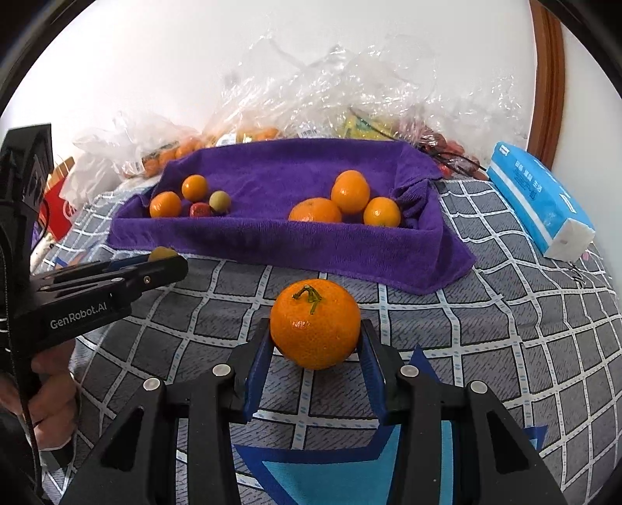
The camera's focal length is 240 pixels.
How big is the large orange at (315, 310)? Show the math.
Physical size: about 4.3 cm
Edge pixels: (313, 369), (317, 278)
Apparent size = sqrt((317 - 313)^2 + (369 - 278)^2) = 91 px
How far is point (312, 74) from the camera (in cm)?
32.1
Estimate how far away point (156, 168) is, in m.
0.391
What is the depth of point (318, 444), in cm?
9.3
